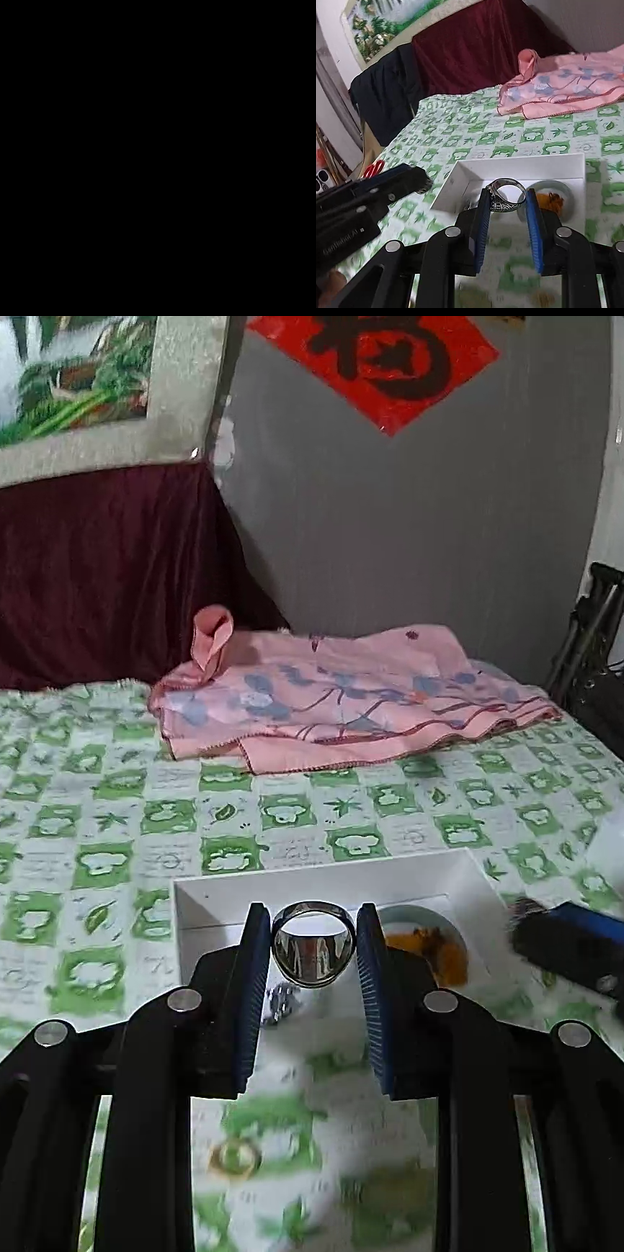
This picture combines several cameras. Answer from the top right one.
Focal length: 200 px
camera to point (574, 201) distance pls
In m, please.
Roughly 0.201 m
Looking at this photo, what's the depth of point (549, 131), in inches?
Roughly 12.7 in
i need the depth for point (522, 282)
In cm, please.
Roughly 16.4 cm
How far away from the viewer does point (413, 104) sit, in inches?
Roughly 37.3 in
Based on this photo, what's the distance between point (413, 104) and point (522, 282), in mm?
Roughly 932 mm
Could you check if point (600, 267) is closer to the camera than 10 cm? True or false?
True
